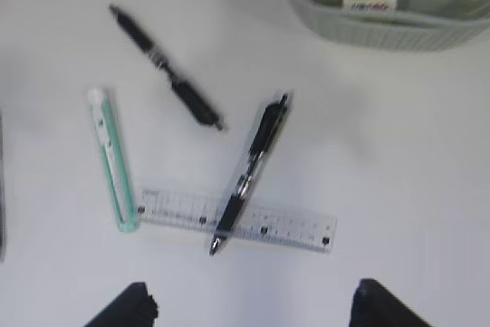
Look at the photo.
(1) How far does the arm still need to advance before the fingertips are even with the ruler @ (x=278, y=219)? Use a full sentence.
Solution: The along-axis distance from the fingertips to the ruler @ (x=278, y=219) works out to 0.219 m.
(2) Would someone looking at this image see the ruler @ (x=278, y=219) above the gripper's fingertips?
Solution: Yes.
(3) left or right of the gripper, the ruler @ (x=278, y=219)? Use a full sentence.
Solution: Relative to the end effector, the ruler @ (x=278, y=219) falls on the right.
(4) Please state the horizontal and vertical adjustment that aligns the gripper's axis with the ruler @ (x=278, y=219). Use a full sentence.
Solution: The alignment correction needed for the ruler @ (x=278, y=219) in the gripper's own frame is 0.028 m right and 0.089 m down.
